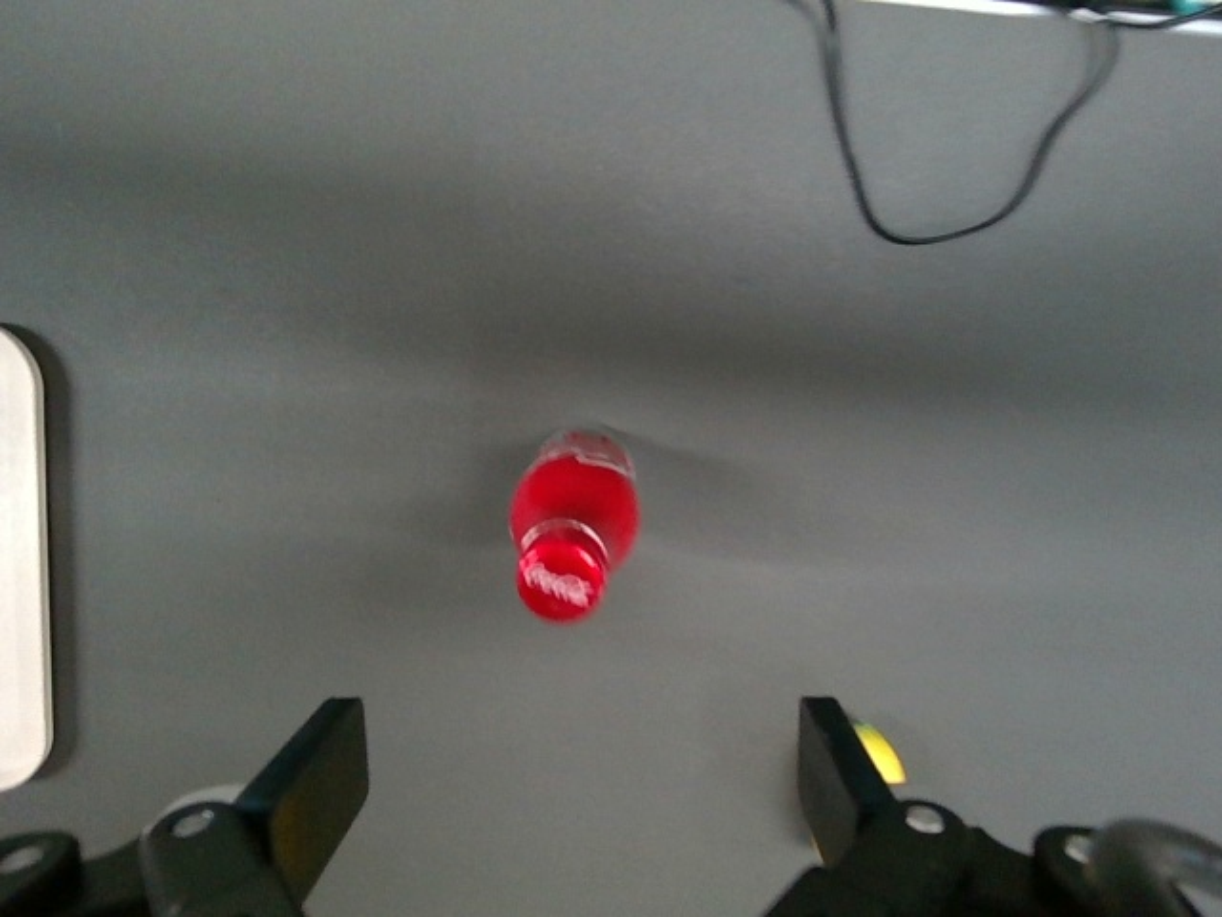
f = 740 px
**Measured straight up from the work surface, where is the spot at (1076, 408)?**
~0.0 inches

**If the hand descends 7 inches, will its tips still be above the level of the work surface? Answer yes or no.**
yes

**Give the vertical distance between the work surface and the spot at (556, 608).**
~7.2 inches

